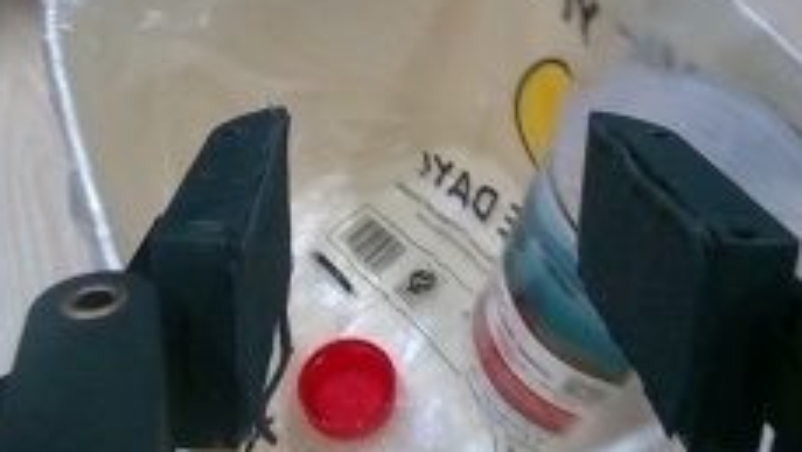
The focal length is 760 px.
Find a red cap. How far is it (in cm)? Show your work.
Location: (348, 376)
Endpoints: (326, 345), (370, 433)
Apparent span = sqrt((370 - 326)^2 + (433 - 345)^2) = 98 px
Physical span ≈ 3.1 cm
Depth = focal length * physical span / apparent span = 760 * 3.1 / 98 = 24.0 cm
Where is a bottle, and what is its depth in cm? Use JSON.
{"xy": [800, 29], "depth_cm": 11.4}
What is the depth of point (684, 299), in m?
0.074
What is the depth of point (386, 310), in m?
0.280
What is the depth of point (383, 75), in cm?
27.8
